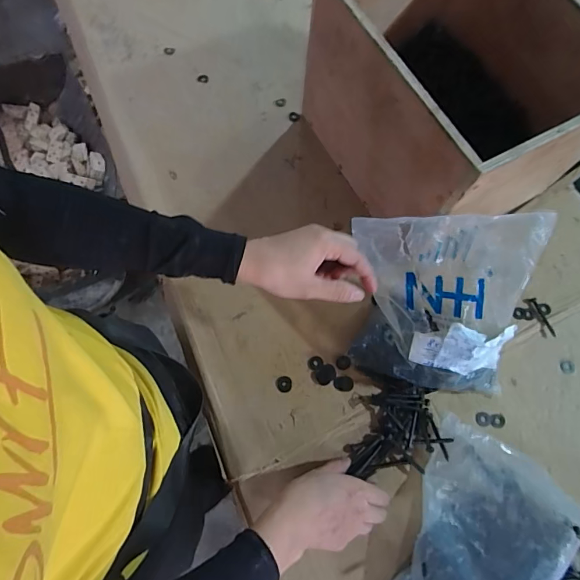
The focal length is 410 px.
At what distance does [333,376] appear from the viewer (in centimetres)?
56.0

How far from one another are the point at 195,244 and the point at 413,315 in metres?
0.272

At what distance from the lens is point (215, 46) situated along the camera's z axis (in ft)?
2.441

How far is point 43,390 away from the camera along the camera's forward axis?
0.220 metres

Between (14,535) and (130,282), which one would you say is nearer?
(14,535)

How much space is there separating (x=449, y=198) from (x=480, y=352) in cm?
18.0

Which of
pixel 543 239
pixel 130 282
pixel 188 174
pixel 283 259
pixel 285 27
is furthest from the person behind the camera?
pixel 130 282

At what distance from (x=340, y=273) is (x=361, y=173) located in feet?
0.767

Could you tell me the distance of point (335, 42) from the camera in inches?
20.86

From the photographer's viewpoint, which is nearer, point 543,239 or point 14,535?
point 14,535

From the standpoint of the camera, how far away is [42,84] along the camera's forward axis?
156.5 cm

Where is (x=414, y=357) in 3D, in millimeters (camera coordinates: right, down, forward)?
(153, 83, 502)

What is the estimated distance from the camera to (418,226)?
0.472 meters

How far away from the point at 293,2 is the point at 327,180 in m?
0.394

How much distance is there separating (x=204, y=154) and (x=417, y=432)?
518 mm

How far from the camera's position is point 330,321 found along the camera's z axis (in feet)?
1.911

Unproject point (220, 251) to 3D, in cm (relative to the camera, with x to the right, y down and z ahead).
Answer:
(-6.5, -3.6, 38.5)

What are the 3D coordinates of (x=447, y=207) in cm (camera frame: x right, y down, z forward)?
(17.7, -9.3, 46.0)

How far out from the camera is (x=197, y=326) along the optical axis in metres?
0.569

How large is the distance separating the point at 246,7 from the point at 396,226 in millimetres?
589

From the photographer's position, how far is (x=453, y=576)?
44.6 cm

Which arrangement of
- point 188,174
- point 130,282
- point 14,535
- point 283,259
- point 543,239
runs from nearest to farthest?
point 14,535 → point 283,259 → point 543,239 → point 188,174 → point 130,282

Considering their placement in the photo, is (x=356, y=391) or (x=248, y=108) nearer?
(x=356, y=391)
